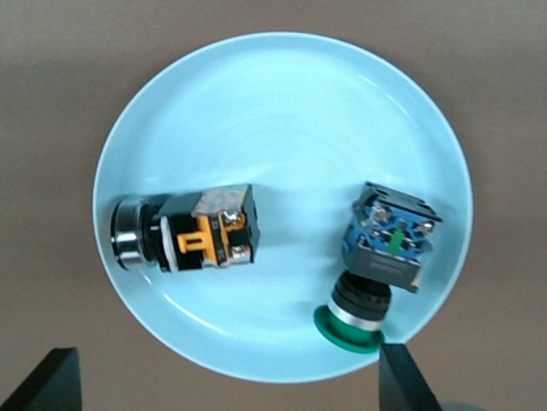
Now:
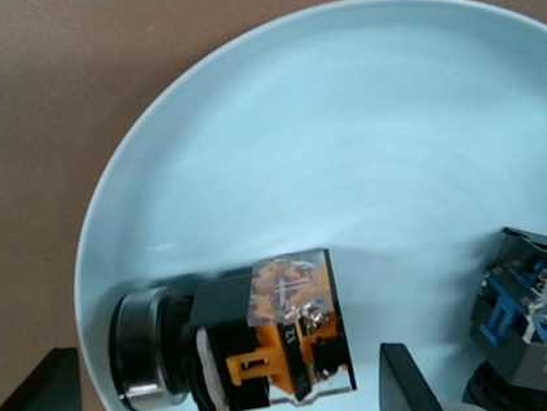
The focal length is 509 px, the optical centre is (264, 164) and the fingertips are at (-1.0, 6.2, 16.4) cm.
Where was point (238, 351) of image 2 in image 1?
[185, 231]
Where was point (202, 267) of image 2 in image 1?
[172, 190]
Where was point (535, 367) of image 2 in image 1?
[365, 262]
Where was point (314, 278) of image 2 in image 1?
[238, 197]
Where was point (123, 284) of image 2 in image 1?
[122, 195]
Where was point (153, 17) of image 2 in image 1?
[154, 32]
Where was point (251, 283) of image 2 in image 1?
[200, 198]
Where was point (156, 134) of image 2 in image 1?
[150, 101]
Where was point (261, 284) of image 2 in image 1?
[205, 199]
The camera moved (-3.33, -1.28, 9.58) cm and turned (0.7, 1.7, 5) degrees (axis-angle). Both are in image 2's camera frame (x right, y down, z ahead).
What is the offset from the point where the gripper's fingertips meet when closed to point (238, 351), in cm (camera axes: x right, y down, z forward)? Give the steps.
Same point in image 1: (185, 231)
Lens distortion: small
Without the rotation = (185, 231) rotated by (-0.7, -1.7, -5) degrees = (176, 245)
Parallax in y = 245 - 351 = -106 px
Pixels from centre = 245 - 164 = 81 px
Depth = (focal length * move down - pixels from centre * move ahead) / parallax = (509 * (-1.28) - 81 * 9.58) / (-106) = (-651.52 - 775.98) / (-106) = -1427.5 / (-106) = 13.5 cm
Right of the camera = (x - centre x) * depth / focal length = (238 - 264) * 13.5 / 509 = -0.7 cm
Down from the camera = (y - centre y) * depth / focal length = (351 - 164) * 13.5 / 509 = 5.0 cm
From the fingertips = (right, down, depth) - fingertips = (-0.7, 5.0, 13.5) - (-1.0, 6.2, 16.4) = (0.3, -1.2, -2.9) cm
Would closing now pinch that exact spot? maybe
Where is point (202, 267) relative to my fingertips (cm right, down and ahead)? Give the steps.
Same point in image 1: (172, 190)
Lens distortion: small
Without the rotation = (172, 190) rotated by (-0.7, -1.7, -5) degrees = (159, 205)
Parallax in y = 205 - 267 = -62 px
Pixels from centre = 205 - 164 = 41 px
Depth = (focal length * move down - pixels from centre * move ahead) / parallax = (509 * (-1.28) - 41 * 9.58) / (-62) = (-651.52 - 392.78) / (-62) = -1044.3 / (-62) = 16.8 cm
Right of the camera = (x - centre x) * depth / focal length = (202 - 264) * 16.8 / 509 = -2.0 cm
Down from the camera = (y - centre y) * depth / focal length = (267 - 164) * 16.8 / 509 = 3.4 cm
From the fingertips = (right, down, depth) - fingertips = (-2.0, 3.4, 16.8) - (-1.0, 6.2, 16.4) = (-1.0, -2.8, 0.4) cm
Would closing now pinch that exact spot? no
